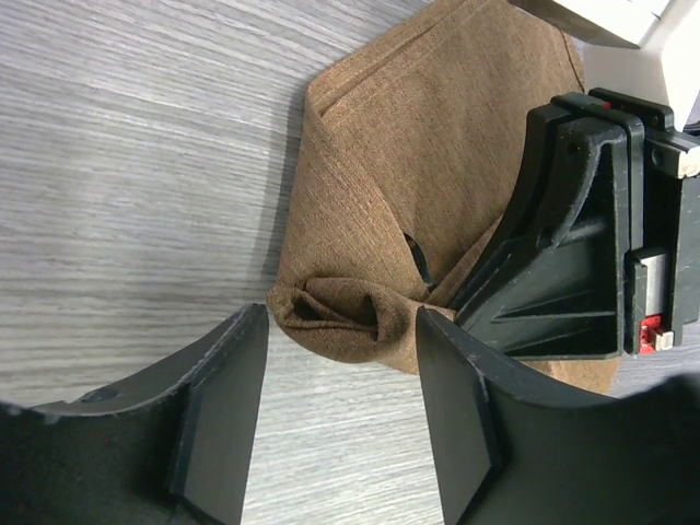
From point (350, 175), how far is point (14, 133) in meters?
0.114

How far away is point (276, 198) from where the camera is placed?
7.12 inches

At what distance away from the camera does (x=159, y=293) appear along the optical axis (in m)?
0.157

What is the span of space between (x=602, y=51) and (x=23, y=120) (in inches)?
7.88

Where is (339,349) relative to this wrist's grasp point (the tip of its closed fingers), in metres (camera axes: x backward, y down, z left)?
(-0.023, 0.016, 0.001)

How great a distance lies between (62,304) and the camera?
0.141 m

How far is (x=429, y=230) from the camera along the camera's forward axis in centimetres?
22.8

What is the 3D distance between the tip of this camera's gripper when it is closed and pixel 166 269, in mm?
67

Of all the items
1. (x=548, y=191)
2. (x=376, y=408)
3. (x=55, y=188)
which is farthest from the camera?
(x=376, y=408)

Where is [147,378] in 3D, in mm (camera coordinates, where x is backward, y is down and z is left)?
(-84, 22, 40)

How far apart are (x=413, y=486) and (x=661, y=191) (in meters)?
0.180

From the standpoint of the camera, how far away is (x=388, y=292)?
17.4 cm

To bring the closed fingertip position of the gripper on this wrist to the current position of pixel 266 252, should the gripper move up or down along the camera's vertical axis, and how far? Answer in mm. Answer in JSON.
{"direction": "up", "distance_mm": 24}

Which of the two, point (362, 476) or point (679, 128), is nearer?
point (679, 128)

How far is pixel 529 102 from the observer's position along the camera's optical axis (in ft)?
0.886

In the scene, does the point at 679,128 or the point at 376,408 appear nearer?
the point at 679,128

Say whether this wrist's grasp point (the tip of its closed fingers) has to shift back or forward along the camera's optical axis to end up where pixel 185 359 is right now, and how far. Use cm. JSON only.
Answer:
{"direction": "back", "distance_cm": 5.4}

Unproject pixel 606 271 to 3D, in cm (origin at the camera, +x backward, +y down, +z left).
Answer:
(-16.6, 0.3, -9.9)

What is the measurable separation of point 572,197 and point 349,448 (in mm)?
147

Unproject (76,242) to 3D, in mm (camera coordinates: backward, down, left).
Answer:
(-142, -8, 92)

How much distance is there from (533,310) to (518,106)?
0.470 ft

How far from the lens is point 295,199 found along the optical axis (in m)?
0.176

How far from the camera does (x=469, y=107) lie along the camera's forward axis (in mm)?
241

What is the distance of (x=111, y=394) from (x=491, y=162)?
9.12 inches

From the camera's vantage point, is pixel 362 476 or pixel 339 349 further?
pixel 362 476

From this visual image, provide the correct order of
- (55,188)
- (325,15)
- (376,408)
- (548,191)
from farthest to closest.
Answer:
(376,408) → (325,15) → (548,191) → (55,188)

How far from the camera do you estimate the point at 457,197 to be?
0.239 m
